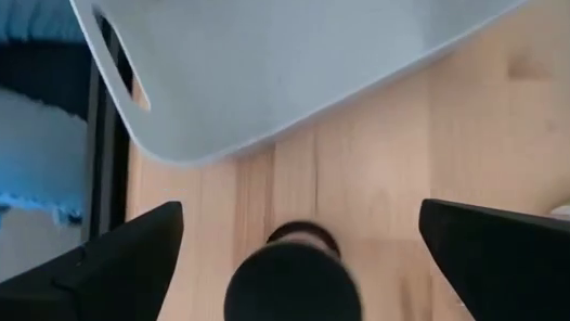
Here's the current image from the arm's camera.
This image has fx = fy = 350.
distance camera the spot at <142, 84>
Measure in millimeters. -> 173 mm
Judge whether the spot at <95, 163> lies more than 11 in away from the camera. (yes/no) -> No
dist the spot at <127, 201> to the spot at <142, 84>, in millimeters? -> 89 mm
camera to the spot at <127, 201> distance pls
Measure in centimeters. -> 22.6 cm
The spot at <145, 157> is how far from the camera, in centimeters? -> 22.7 cm
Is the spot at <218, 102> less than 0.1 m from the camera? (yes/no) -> No
